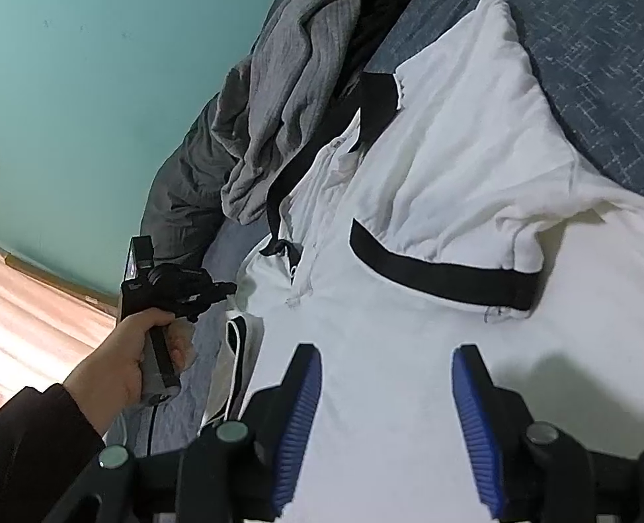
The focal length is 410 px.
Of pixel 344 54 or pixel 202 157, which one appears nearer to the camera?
pixel 344 54

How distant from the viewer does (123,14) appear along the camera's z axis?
37.70 inches

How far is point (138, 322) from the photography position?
415 mm

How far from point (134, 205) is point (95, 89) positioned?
0.521m

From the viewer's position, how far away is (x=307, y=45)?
560 millimetres

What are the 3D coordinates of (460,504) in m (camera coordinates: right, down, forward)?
(0.049, 0.094, 0.128)

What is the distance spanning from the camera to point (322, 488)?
210 mm

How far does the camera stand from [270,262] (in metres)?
0.448

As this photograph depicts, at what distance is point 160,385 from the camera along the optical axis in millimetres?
398

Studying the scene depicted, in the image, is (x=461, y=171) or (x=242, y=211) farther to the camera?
(x=242, y=211)

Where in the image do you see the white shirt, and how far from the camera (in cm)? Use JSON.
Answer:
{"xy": [453, 262], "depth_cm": 17.7}

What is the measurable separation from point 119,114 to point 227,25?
52.0 cm

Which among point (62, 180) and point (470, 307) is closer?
point (470, 307)

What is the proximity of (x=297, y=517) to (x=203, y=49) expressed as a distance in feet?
3.868

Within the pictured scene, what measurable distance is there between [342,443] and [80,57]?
4.677ft

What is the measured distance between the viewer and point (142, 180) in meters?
1.429

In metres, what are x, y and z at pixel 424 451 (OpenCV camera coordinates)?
(0.042, 0.083, 0.158)

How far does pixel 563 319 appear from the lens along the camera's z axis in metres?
0.125
